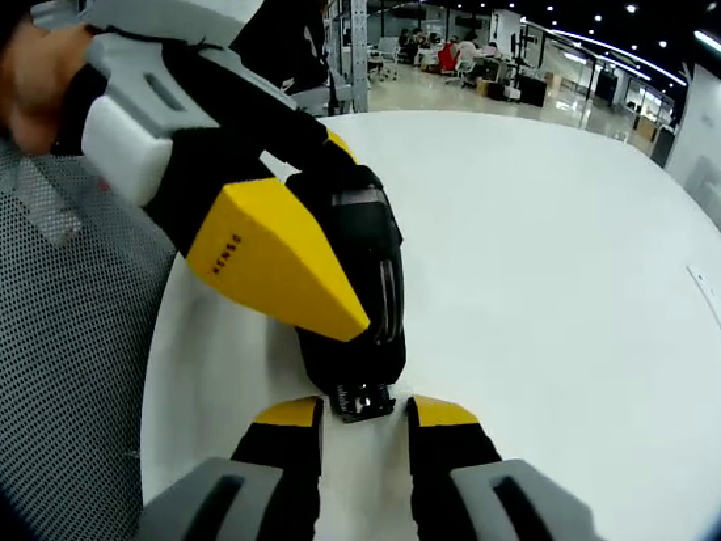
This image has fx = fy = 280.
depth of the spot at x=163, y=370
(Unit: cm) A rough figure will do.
14 cm
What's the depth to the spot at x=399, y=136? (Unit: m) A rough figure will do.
0.34 m
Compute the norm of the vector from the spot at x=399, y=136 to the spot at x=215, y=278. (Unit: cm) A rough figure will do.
35 cm
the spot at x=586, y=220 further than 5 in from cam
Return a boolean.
true
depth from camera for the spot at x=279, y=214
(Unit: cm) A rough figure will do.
6 cm
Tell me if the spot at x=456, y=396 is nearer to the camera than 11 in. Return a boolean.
true
